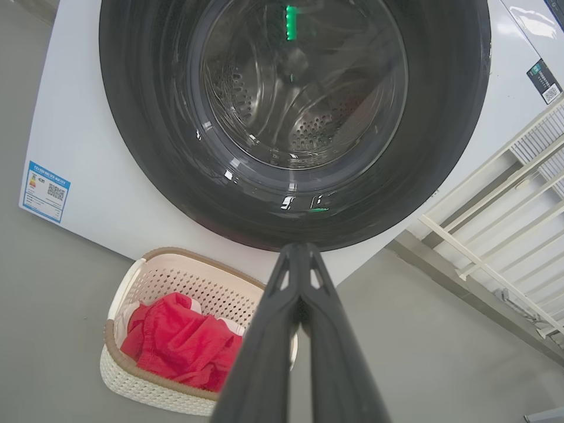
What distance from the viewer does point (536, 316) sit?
1.737 meters

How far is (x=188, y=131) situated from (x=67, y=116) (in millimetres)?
180

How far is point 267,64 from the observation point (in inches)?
16.38

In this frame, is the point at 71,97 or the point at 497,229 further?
the point at 497,229

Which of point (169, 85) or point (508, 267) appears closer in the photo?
point (169, 85)

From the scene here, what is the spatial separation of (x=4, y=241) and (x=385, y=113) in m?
0.638

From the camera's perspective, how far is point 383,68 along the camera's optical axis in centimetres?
39.0

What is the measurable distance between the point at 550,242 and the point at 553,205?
0.247m

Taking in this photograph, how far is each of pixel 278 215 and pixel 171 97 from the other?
0.238 m

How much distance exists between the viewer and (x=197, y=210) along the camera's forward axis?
1.594ft

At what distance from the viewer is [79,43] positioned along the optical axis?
0.384m

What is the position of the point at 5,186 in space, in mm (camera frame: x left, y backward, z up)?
(502, -530, 46)

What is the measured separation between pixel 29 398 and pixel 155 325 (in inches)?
6.92

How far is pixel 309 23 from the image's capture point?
0.376 meters

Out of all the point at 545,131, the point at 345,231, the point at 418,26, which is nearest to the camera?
the point at 418,26

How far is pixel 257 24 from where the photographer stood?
1.260ft

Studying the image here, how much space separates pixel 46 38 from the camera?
86.5 centimetres

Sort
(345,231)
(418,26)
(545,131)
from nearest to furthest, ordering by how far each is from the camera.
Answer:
(418,26), (345,231), (545,131)

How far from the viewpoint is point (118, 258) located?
1.905 ft

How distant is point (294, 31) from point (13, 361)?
1.917 ft

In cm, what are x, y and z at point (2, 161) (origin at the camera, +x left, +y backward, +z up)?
(53.0, -55.5, 9.5)

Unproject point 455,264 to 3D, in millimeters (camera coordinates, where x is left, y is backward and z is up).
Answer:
(-1048, -1643, -318)

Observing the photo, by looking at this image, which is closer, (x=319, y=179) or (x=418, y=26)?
(x=418, y=26)
